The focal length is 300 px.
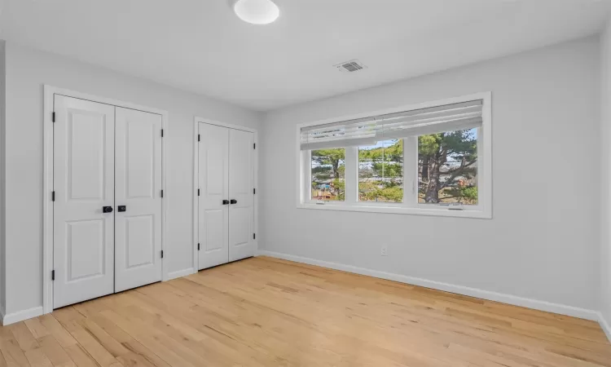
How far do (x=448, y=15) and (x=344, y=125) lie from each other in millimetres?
2015

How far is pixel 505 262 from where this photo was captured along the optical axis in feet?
9.54

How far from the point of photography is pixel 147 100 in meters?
3.51

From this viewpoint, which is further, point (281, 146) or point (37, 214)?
point (281, 146)

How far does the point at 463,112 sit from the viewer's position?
3188 millimetres

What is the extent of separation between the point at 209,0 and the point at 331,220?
2961 mm

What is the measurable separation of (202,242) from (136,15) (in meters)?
2.79

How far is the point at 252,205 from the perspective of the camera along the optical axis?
4.86 meters

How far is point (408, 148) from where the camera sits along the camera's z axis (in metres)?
3.67

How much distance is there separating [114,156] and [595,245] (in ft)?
15.1

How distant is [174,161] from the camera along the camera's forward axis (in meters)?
3.79

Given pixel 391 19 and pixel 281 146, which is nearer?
pixel 391 19

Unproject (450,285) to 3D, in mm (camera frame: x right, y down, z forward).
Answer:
(1563, 1090, 3225)

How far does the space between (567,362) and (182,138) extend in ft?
13.7

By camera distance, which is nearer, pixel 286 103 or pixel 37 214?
pixel 37 214

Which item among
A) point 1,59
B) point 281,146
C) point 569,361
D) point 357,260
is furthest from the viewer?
point 281,146

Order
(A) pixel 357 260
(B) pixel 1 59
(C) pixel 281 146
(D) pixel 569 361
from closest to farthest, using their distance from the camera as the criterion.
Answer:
(D) pixel 569 361 → (B) pixel 1 59 → (A) pixel 357 260 → (C) pixel 281 146

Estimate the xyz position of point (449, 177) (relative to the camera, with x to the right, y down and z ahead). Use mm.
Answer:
(1639, -70, 3420)

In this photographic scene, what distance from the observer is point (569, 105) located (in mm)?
2645

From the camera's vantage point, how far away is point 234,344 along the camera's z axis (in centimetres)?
220

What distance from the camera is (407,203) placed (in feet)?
12.1

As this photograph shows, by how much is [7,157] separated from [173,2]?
6.52 ft

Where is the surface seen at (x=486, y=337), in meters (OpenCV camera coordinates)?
(1.38, 1.17, 2.29)
